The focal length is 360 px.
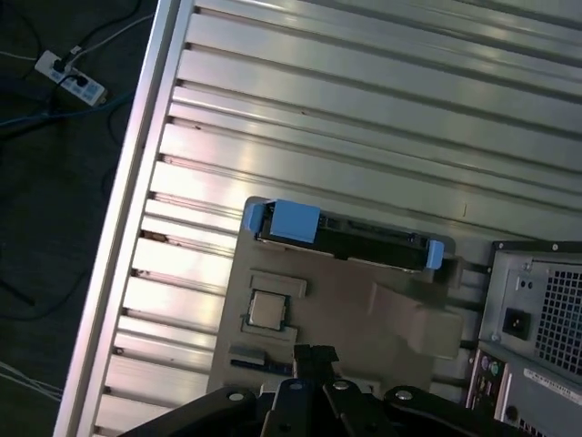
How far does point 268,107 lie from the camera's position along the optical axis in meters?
0.373

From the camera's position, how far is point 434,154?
0.375 m

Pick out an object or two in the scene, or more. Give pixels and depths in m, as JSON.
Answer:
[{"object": "processor chip", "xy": [265, 311], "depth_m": 0.347}]

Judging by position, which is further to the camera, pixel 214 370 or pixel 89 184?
pixel 89 184

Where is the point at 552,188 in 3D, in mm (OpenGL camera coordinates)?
(278, 38, -377)

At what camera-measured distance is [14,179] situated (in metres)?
1.183

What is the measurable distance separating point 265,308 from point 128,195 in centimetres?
18.0

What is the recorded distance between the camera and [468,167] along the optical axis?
37.6 cm

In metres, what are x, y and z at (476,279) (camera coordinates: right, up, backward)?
(0.193, -0.058, -0.371)

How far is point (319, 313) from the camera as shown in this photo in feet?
1.170

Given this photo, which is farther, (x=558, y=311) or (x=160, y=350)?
(x=160, y=350)

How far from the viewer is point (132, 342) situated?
36.1 centimetres

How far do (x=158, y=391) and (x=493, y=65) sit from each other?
0.485 metres

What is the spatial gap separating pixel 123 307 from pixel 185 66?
0.256 meters

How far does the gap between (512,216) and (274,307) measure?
265 millimetres

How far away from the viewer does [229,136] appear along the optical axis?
1.224 ft

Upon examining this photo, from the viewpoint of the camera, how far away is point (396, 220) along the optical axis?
1.218ft
